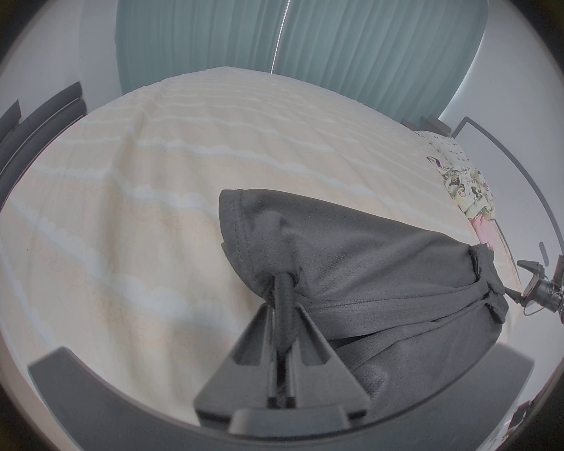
1. camera to the surface at (249, 312) distance pls
A. 44 millimeters
B. 83 millimeters
B
2. From where this photo was taken, how far away is the surface at (173, 165)?
A. 240 millimeters
B. 39 millimeters
C. 131 millimeters
D. 71 millimeters
C
3. nearer the camera? the surface at (319, 96) or the surface at (302, 79)
A. the surface at (319, 96)
B. the surface at (302, 79)
A
4. What's the camera-distance offset of the surface at (160, 142) beyond the surface at (169, 246)?
A. 92 millimeters
B. 55 millimeters
C. 154 millimeters
D. 258 millimeters
B
